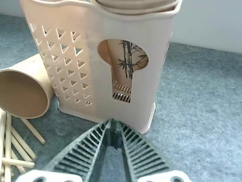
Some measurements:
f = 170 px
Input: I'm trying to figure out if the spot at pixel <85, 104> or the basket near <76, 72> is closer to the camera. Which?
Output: the basket near <76, 72>
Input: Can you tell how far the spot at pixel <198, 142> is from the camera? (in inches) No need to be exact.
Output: ~9 in
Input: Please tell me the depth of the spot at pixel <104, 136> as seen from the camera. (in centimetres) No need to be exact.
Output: ~11 cm
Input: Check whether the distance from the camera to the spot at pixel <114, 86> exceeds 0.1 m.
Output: yes
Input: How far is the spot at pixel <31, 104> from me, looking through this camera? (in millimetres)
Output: ~250 mm
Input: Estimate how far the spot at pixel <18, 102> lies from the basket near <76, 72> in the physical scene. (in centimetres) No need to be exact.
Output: ~12 cm
